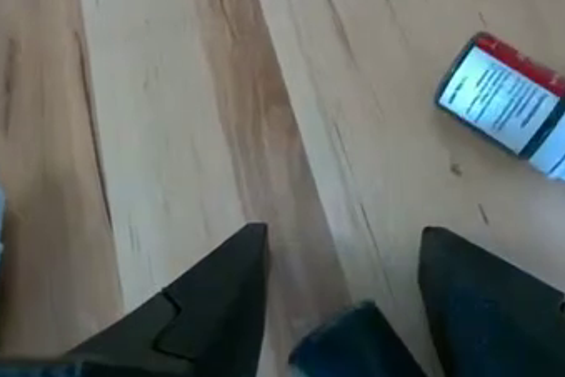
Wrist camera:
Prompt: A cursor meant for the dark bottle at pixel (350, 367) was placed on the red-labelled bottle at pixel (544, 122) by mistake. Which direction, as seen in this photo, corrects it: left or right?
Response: left

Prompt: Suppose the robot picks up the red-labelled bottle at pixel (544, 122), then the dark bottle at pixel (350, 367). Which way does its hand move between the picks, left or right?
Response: left

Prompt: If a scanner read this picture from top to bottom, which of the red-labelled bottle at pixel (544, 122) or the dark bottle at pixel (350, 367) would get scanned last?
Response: the dark bottle

